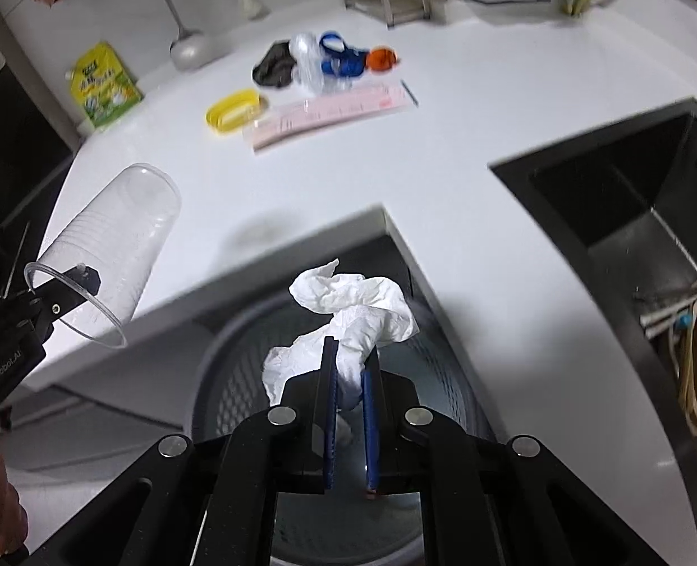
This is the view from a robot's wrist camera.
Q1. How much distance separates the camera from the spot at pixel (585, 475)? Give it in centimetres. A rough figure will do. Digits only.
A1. 14

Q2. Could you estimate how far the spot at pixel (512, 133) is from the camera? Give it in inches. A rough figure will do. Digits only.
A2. 11

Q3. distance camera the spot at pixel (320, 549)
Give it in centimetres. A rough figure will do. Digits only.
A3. 24

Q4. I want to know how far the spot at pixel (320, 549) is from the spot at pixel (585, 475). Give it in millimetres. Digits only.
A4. 224

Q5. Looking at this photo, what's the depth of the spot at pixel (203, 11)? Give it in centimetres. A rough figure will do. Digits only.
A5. 48

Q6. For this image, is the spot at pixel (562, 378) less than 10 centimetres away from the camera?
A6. no

